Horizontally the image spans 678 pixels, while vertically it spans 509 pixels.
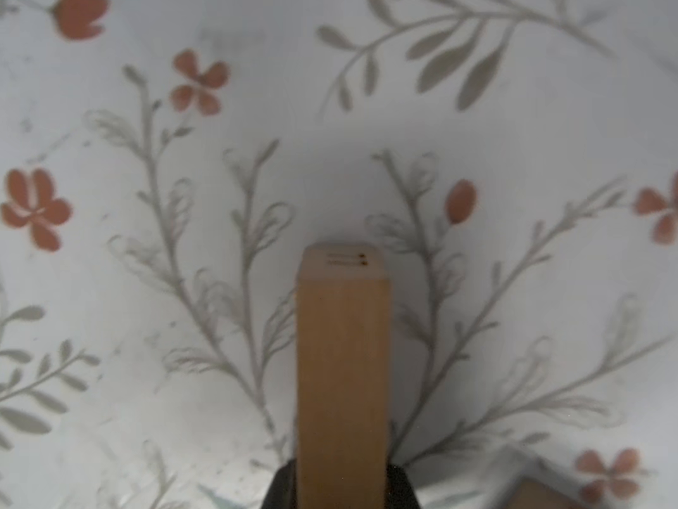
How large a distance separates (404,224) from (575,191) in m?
0.033

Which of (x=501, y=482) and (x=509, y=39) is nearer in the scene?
(x=509, y=39)

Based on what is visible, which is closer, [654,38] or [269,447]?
[654,38]

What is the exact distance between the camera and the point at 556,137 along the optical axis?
0.257 ft

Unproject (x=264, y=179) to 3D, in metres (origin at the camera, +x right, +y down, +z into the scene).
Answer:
(-0.015, -0.014, 0.087)

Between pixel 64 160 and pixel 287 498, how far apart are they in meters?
0.079

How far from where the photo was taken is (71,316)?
0.100m

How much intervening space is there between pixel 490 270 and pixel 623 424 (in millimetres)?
43

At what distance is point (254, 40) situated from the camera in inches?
3.19

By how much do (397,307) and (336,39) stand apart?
51 mm

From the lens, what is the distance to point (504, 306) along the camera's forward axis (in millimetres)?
87

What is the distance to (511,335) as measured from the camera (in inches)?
3.46

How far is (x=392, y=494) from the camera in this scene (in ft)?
0.257

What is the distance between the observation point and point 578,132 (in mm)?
78

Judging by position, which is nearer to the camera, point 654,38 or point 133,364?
point 654,38

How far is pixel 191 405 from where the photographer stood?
10.1cm

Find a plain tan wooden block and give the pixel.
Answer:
(344,376)

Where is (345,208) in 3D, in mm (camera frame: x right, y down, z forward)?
(1, -9, 86)
